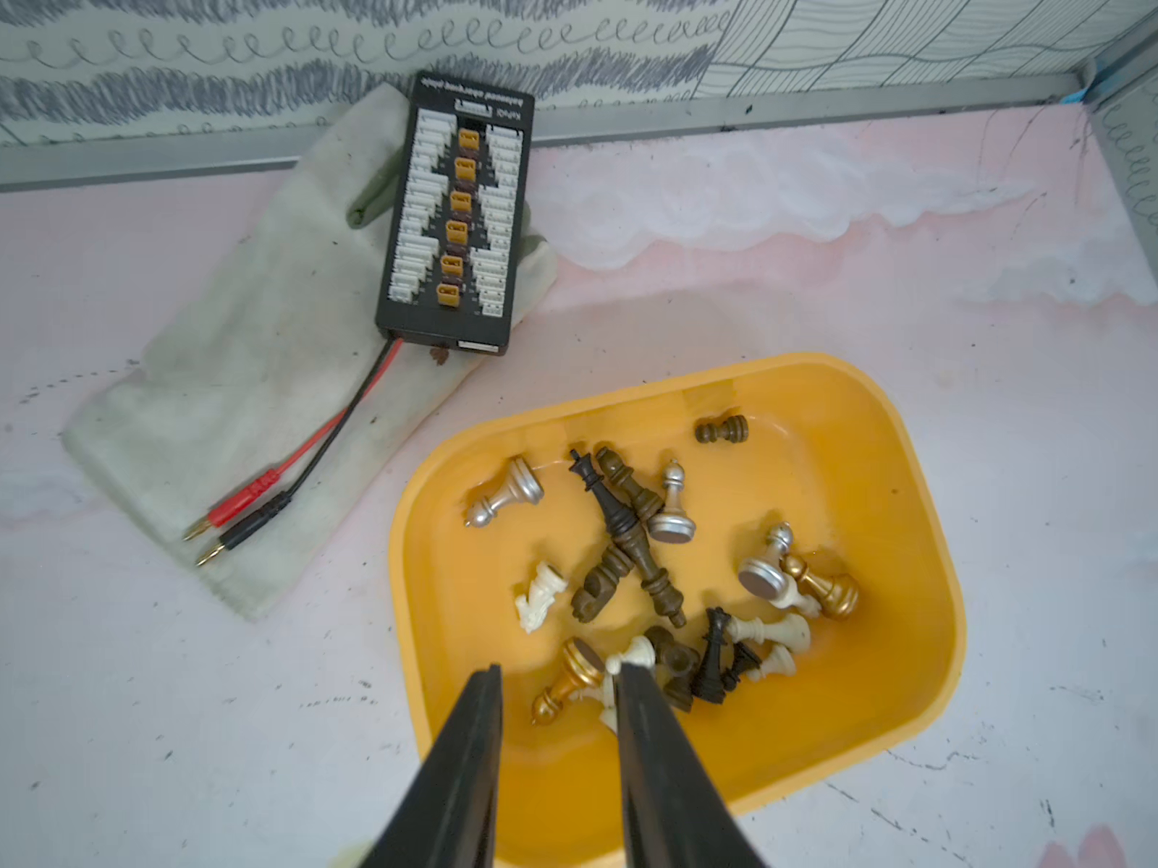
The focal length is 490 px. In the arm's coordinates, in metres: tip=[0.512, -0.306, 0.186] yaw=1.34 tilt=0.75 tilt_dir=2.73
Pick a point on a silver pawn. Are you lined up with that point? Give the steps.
Silver pawn: at (668, 526)
Spot straight below the gripper: (510, 616)
Offset right in the image ≈ 0.079 m
Offset up in the image ≈ 0.041 m
Image right, in the arm's axes = (cos(yaw), sin(yaw)) = (cos(1.34), sin(1.34)) = (0.229, 0.973)
Image up, in the arm's axes = (-sin(yaw), cos(yaw)) = (-0.973, 0.229)
Move = offset right · image right + offset up · image up = 0.079 · (0.229, 0.973) + 0.041 · (-0.973, 0.229) = (-0.022, 0.086) m
Target = tip + move = (0.512, -0.306) + (-0.022, 0.086) = (0.490, -0.220) m
Distance to move = √((-0.022)² + 0.086²) = 0.089 m
Lined up (within 0.02 m)? 0.089 ≥ 0.02, so no
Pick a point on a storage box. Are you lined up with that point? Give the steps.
Storage box: at (823, 468)
Spot straight below the gripper: (510, 616)
Offset right in the image ≈ 0.179 m
Offset up in the image ≈ 0.074 m
Image right, in the arm's axes = (cos(yaw), sin(yaw)) = (cos(1.34), sin(1.34)) = (0.229, 0.973)
Image up, in the arm's axes = (-sin(yaw), cos(yaw)) = (-0.973, 0.229)
Move = offset right · image right + offset up · image up = 0.179 · (0.229, 0.973) + 0.074 · (-0.973, 0.229) = (-0.031, 0.191) m
Target = tip + move = (0.512, -0.306) + (-0.031, 0.191) = (0.481, -0.115) m
Distance to move = √((-0.031)² + 0.191²) = 0.193 m
Lined up (within 0.02 m)? 0.193 ≥ 0.02, so no
